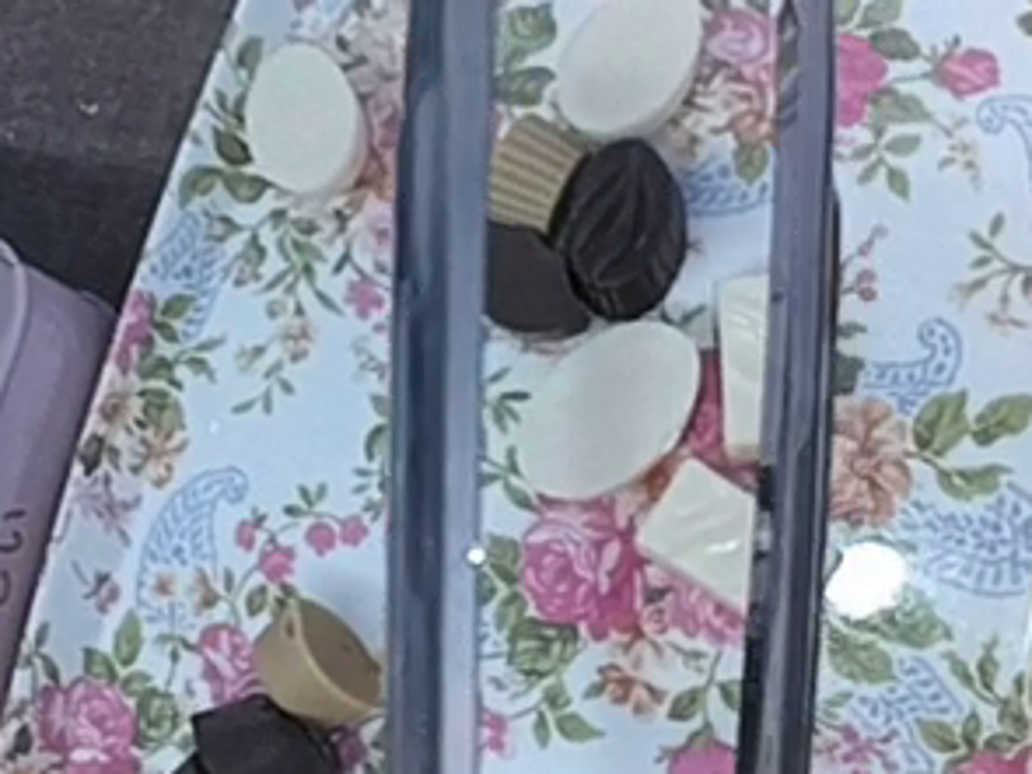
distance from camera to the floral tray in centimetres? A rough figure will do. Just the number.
25

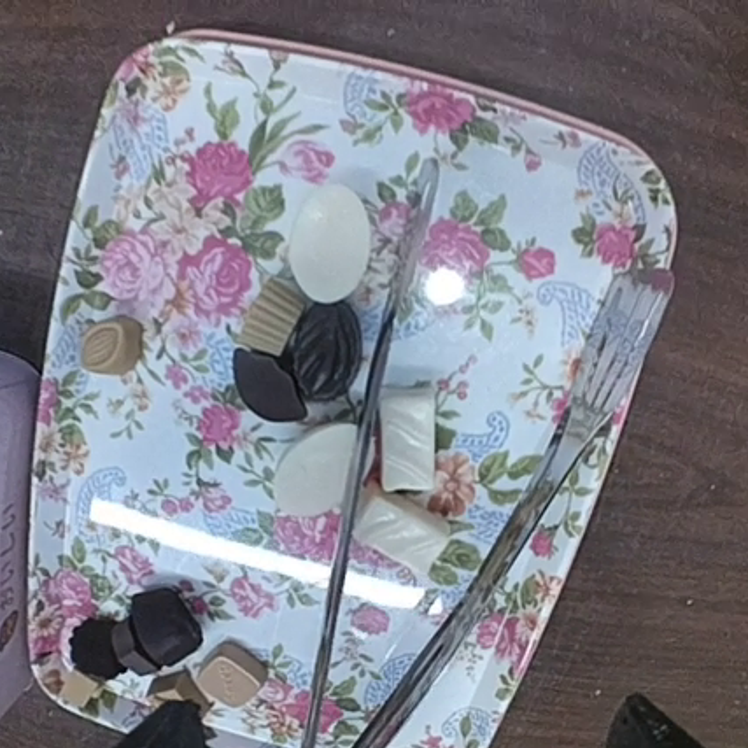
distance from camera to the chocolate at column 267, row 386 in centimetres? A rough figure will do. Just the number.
20

